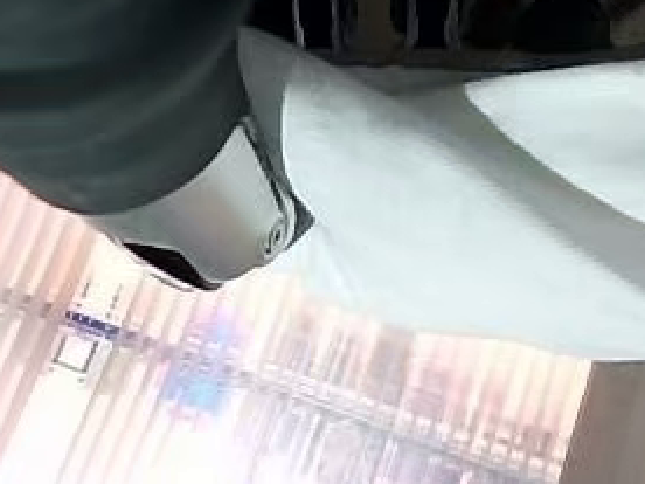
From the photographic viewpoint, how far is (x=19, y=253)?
1.594m

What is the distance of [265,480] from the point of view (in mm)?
1584

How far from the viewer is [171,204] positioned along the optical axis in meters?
0.121

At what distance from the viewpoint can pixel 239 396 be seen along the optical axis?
1.592 metres

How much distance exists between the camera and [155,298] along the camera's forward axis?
159.9cm

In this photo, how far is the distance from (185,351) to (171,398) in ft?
0.331

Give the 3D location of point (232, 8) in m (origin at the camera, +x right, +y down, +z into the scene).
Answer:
(-0.013, -0.033, 0.102)

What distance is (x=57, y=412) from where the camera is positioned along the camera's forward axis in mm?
1575

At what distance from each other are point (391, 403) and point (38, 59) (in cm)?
157.1

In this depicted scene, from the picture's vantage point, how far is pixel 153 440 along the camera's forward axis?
1.580 meters

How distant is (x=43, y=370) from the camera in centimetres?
158.0

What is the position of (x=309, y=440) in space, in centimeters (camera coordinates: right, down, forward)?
(-2.8, 42.2, 159.3)

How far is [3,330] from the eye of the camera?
1.582m

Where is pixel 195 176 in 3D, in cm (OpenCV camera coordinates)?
(-2.0, -1.1, 11.8)
